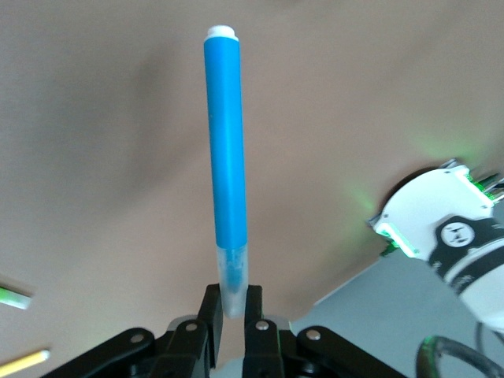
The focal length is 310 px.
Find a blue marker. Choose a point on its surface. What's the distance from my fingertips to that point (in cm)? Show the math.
Where the fingertips would meet: at (233, 301), depth: about 16.4 cm
Blue marker: at (226, 150), depth: about 12.8 cm
Forward = object depth - fingertip depth = 12.8 - 16.4 = -3.6 cm
Right of the fingertips: about -0.1 cm
Down from the fingertips: about -7.6 cm
Distance = sqrt(forward^2 + right^2 + down^2) = sqrt((-3.6)^2 + (-0.1)^2 + (-7.6)^2) = 8.4 cm
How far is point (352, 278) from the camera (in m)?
0.744
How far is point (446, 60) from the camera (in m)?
0.371
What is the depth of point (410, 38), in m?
0.334
